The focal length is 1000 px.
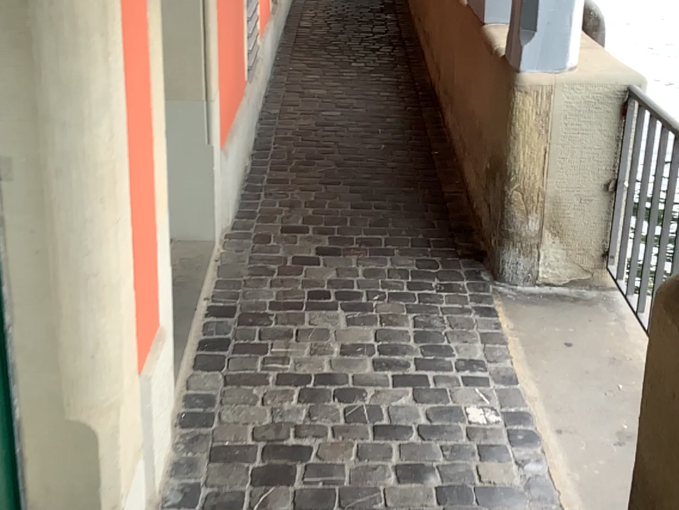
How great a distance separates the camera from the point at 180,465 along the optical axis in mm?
2468

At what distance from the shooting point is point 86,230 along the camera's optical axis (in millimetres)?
1859

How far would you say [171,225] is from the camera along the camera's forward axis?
9.51 feet

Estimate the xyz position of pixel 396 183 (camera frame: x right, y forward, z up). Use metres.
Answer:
(0.26, 4.43, 0.32)

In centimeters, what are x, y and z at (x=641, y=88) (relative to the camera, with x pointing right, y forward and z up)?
(102, 328, 56)

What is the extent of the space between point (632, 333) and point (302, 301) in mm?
1076

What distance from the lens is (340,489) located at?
2388 mm

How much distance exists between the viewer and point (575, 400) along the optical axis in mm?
2784

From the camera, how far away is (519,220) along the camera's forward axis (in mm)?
3445

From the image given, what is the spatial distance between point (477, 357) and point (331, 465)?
0.70 m

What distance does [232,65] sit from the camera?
12.9 ft

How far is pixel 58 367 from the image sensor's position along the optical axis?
6.39 feet

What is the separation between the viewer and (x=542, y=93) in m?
3.25

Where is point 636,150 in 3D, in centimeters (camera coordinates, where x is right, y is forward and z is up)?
(98, 321, 34)
